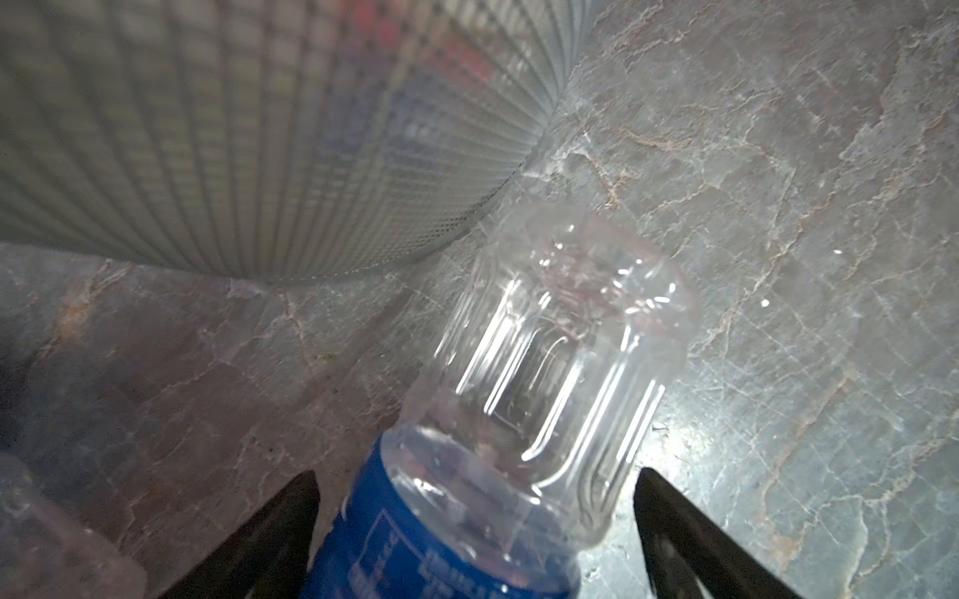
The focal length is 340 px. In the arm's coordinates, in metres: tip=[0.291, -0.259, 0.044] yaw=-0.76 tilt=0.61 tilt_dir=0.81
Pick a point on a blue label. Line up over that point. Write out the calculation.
Blue label: pixel (430, 547)
Spot straight below the gripper: (473, 492)
Gap right in the picture ≈ -0.008 m
Gap up in the picture ≈ 0.001 m
Picture right, in the arm's axes = (cos(yaw), sin(yaw)) = (cos(-0.76), sin(-0.76)) = (0.725, -0.689)
Picture up, in the arm's axes = (-sin(yaw), cos(yaw)) = (0.689, 0.725)
Move = gap right × picture right + gap up × picture up = -0.008 × (0.725, -0.689) + 0.001 × (0.689, 0.725) = (-0.005, 0.006) m
Goal = tip + move = (0.291, -0.259) + (-0.005, 0.006) = (0.286, -0.253) m
Distance to move = √((-0.005)² + 0.006²) = 0.008 m
Lined up before the move (within 0.02 m)? 0.008 < 0.02, so yes
